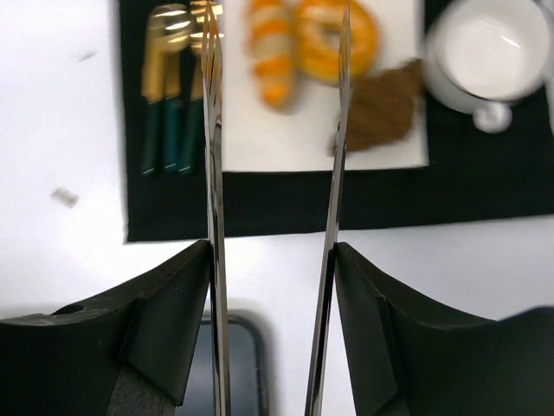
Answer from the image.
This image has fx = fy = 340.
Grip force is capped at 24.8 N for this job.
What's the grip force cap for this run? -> The grip force cap is 24.8 N.
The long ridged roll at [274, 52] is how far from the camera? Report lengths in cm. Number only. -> 31.3
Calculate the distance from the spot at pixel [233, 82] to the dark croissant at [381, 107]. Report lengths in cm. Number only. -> 15.8
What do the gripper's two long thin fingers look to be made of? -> They look like shiny metal.
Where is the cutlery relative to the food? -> The cutlery is to the left of the food, on the dark mat.
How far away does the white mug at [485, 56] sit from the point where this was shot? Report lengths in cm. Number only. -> 33.1
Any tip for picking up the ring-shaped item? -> Pinch the rim gently.
